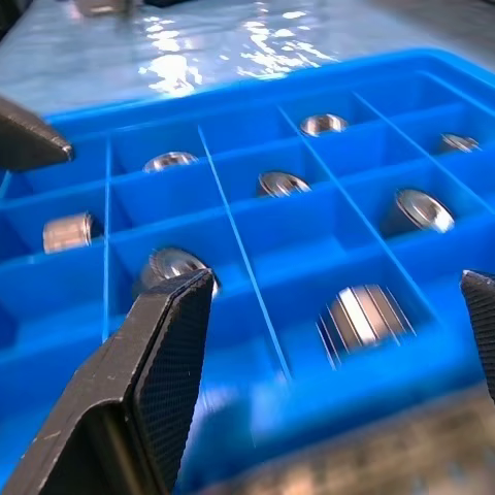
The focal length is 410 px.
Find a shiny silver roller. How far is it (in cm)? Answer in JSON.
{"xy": [364, 315], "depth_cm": 14.8}
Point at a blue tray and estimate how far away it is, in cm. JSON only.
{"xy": [282, 255], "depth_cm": 20.8}
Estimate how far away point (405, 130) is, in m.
0.245
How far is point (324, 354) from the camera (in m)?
0.162
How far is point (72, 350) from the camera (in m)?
0.148
